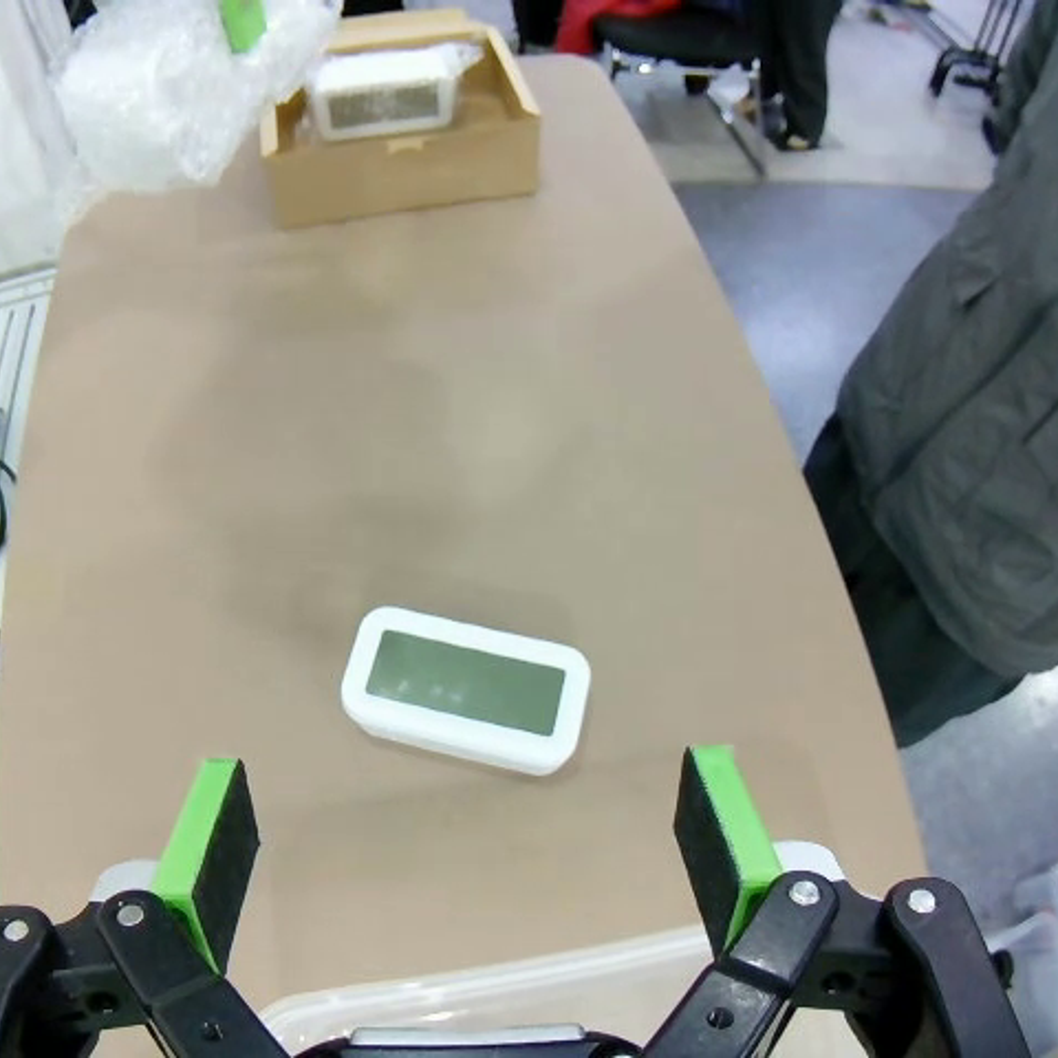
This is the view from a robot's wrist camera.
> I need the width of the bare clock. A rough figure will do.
75mm
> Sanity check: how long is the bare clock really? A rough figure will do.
136mm
